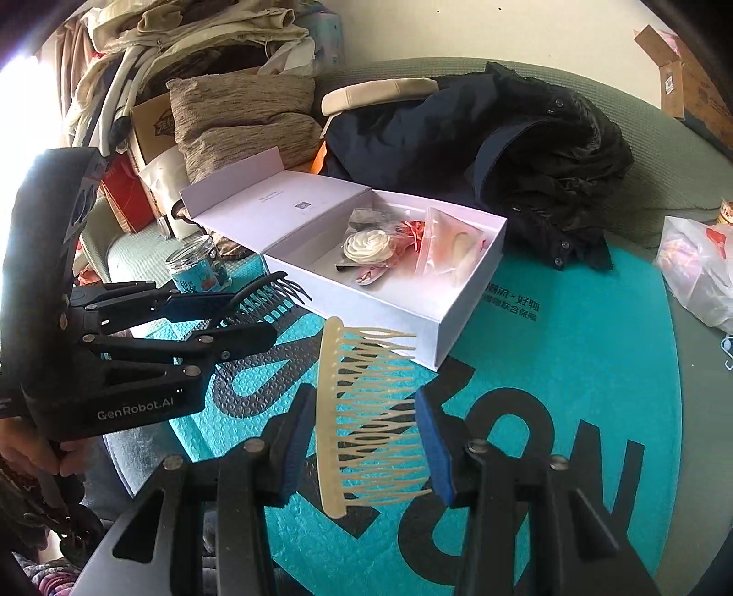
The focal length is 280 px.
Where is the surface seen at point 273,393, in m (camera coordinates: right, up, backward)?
(-0.085, -0.071, -0.245)

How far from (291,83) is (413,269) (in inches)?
24.06

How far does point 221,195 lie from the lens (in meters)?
0.43

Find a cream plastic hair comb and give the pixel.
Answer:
[367,413]

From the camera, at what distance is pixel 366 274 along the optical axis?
0.34 meters

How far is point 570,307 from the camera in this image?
0.904ft

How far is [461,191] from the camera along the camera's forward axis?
0.38 meters

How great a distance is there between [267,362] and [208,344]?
163 millimetres

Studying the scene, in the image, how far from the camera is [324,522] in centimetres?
15.9

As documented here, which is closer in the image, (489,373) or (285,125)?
(489,373)

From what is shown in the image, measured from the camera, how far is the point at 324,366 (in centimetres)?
13.0

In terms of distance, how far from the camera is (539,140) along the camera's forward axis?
0.29m

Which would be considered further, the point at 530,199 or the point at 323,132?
the point at 323,132

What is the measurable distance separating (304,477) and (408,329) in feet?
0.48

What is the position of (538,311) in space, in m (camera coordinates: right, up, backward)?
(0.199, 0.005, -0.279)

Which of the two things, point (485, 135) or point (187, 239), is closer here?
point (485, 135)

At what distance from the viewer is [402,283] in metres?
0.33

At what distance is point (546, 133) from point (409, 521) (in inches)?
19.08
